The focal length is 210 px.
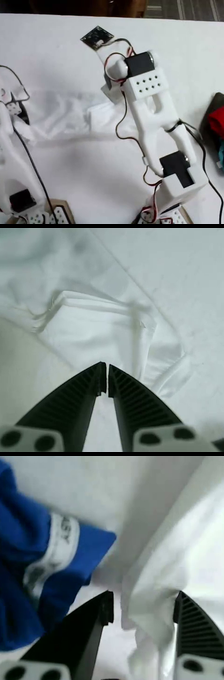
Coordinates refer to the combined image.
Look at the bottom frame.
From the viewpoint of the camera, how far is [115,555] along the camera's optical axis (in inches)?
4.49

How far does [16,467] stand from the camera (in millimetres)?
85

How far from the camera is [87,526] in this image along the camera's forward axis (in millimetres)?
87

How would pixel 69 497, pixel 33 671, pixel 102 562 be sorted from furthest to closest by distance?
pixel 102 562
pixel 69 497
pixel 33 671

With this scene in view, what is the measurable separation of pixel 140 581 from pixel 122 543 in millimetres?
26

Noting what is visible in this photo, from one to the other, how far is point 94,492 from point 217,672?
8.2 cm

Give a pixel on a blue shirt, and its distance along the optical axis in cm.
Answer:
(13, 563), 9.4 cm

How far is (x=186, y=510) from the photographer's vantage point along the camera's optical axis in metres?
0.09

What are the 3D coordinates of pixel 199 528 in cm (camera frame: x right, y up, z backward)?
(4.2, 1.9, -10.1)

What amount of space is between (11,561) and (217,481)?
9.1 cm

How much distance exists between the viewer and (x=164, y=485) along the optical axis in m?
0.09

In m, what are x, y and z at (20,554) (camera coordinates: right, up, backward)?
(-0.035, 0.005, -0.085)

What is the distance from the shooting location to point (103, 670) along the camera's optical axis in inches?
8.65

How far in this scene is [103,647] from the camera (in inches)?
7.26

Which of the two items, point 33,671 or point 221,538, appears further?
point 221,538

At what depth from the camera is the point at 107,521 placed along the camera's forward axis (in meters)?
0.10

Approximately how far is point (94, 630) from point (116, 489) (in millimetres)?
64

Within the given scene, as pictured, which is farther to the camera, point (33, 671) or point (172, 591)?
point (172, 591)
